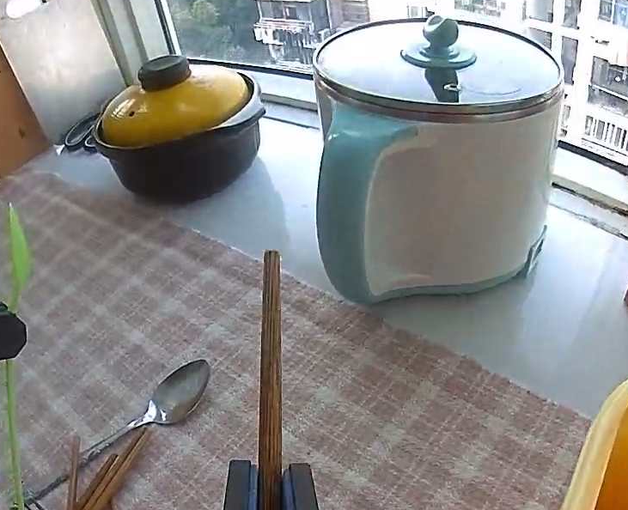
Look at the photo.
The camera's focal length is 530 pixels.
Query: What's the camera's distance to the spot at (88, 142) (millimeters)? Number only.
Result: 620
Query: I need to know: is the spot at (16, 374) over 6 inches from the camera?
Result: yes
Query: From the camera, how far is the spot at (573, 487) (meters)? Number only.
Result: 0.132
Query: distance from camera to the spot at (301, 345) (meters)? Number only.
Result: 0.349
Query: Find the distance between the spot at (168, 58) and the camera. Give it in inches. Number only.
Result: 18.4
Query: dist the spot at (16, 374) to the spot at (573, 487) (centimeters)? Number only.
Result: 38.2
